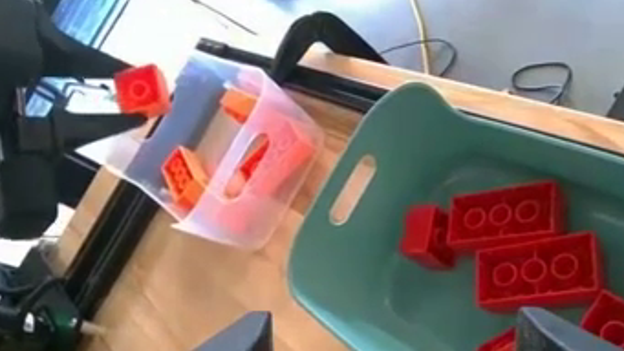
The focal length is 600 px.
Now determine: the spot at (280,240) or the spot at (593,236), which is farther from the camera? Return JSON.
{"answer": "spot at (280,240)"}
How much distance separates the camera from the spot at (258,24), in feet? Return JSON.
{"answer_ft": 8.4}
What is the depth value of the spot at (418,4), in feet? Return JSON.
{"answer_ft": 6.4}
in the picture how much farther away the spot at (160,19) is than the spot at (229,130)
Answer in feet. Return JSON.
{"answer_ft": 8.6}
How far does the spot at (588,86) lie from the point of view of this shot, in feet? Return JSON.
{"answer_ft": 4.5}
